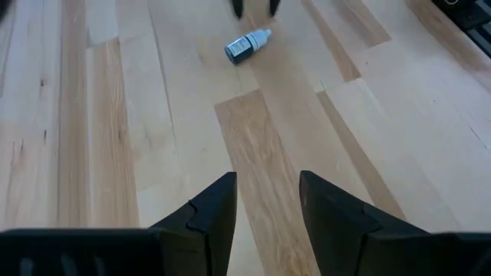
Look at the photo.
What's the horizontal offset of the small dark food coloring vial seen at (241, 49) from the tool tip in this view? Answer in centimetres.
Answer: 1.6 cm to the left
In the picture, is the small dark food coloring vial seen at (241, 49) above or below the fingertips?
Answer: above
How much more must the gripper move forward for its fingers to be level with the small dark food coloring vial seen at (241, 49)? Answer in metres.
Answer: around 0.156 m
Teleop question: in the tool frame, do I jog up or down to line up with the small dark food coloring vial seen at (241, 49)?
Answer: up
